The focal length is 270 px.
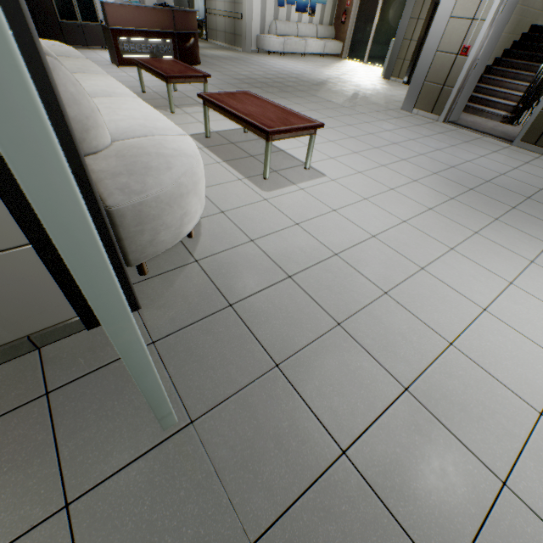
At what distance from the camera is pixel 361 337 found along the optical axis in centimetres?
168

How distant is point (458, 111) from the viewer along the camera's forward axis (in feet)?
19.3

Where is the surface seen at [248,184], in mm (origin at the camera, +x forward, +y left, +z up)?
(2992, 257, 958)

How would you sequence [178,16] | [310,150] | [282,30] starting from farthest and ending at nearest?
1. [282,30]
2. [178,16]
3. [310,150]

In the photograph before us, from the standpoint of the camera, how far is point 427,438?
130 centimetres

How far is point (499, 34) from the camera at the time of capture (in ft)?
16.5

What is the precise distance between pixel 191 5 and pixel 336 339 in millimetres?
18659

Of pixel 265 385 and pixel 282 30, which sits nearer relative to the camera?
pixel 265 385

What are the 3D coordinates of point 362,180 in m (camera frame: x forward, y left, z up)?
(3.35, -1.12, 1.12)

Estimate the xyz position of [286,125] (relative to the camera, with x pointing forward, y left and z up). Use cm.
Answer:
(290, -16, 156)

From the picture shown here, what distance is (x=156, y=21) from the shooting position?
6785 mm

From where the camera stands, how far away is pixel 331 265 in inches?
84.4

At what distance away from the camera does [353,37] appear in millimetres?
12836

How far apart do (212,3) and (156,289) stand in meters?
16.1

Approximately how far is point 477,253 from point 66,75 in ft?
10.8

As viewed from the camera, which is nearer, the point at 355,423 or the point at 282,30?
the point at 355,423

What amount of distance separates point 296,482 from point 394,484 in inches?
16.7

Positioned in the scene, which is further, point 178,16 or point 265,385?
point 178,16

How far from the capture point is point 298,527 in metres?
1.03

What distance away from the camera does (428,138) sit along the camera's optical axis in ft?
16.0

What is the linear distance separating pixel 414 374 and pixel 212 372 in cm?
112

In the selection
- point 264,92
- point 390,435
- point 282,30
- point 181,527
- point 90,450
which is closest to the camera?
point 181,527

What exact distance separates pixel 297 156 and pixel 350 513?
3650 mm
